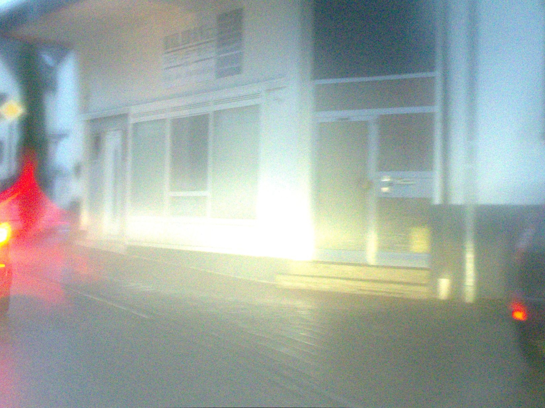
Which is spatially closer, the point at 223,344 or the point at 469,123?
the point at 223,344

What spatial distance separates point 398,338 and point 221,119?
783 centimetres

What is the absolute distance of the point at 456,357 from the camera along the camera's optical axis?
388 inches

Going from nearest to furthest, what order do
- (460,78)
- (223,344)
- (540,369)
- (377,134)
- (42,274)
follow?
(540,369) < (223,344) < (42,274) < (460,78) < (377,134)

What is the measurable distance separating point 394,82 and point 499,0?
2.34 m

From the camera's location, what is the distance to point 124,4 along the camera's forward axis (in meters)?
18.6

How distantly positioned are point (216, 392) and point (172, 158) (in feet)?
37.6

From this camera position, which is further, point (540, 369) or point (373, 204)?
point (373, 204)

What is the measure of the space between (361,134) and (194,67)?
4.56 metres

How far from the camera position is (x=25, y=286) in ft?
39.2

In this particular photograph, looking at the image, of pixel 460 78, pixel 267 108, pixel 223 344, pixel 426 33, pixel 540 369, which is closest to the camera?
pixel 540 369

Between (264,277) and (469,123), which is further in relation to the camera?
(264,277)

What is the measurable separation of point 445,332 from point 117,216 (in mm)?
12126

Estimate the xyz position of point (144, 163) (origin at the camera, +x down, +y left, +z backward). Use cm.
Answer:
(-73, 230, -2090)

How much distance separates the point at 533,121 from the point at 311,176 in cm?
373

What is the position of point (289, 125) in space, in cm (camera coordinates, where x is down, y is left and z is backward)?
(-108, -23, -1624)

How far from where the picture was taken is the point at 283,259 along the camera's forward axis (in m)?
16.3

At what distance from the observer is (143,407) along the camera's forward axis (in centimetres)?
804

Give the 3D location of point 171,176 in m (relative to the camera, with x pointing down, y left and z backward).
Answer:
(-0.46, 1.68, -19.41)

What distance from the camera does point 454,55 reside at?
13.6 m

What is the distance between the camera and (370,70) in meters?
15.3

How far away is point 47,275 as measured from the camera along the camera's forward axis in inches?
476

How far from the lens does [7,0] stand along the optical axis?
25030mm
